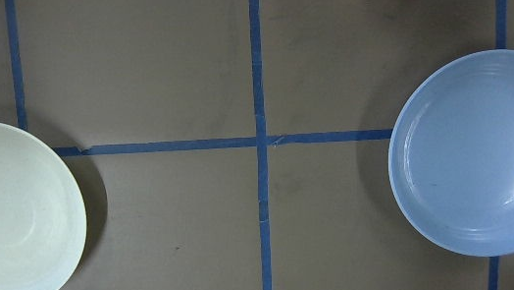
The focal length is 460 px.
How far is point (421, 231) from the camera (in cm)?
45.0
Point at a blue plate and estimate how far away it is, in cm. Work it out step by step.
Location: (463, 153)
Edges: (463, 57), (463, 253)
Span in pixels = 253 - 57 = 196 px
Physical span: about 19.1 cm
Depth = focal length * physical span / span in pixels = 460 * 19.1 / 196 = 44.8 cm
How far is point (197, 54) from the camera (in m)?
0.458
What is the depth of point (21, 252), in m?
0.488
